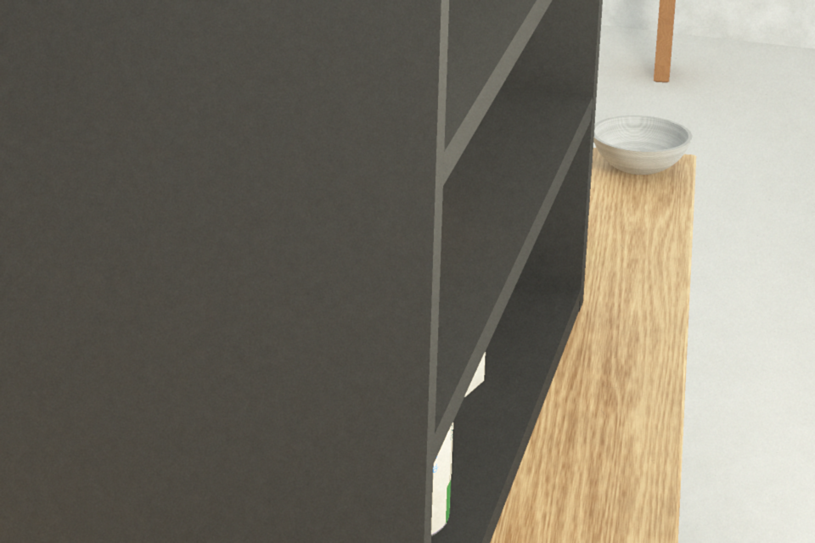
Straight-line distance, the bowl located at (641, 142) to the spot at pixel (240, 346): 86.1 centimeters.
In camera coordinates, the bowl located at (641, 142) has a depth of 184.5 centimeters.
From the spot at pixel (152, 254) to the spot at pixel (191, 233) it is 2.4 centimeters.
